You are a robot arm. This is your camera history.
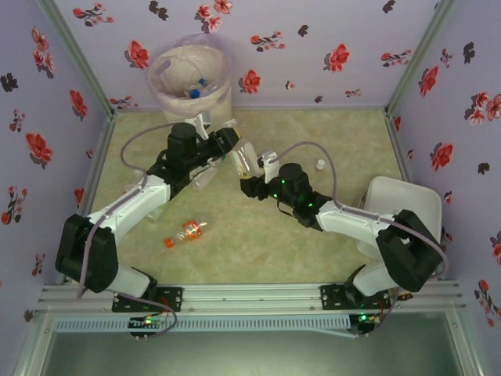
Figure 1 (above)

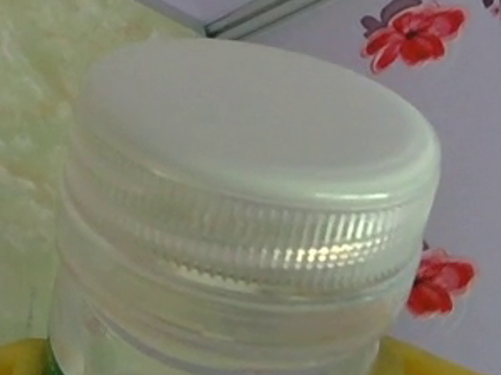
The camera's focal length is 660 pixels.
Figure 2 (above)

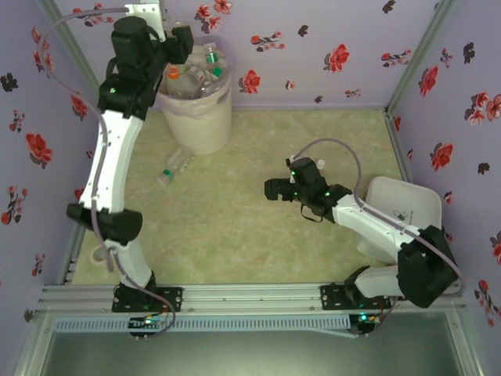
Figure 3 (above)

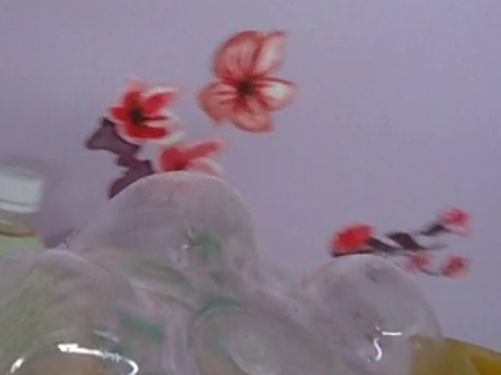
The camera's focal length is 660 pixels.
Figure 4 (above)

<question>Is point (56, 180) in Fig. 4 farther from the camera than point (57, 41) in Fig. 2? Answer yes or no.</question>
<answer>no</answer>
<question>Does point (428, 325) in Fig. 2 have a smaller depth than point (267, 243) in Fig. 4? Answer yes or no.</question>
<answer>no</answer>
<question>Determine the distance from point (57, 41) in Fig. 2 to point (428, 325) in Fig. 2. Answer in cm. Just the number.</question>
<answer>48.1</answer>
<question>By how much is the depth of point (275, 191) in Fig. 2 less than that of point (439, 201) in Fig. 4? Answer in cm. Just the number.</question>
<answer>42.8</answer>
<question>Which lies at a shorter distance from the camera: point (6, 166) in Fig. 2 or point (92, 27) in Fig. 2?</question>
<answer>point (6, 166) in Fig. 2</answer>
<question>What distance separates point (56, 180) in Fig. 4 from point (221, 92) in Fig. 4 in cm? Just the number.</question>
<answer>11.7</answer>
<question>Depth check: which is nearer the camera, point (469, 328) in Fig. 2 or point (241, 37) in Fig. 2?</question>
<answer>point (469, 328) in Fig. 2</answer>
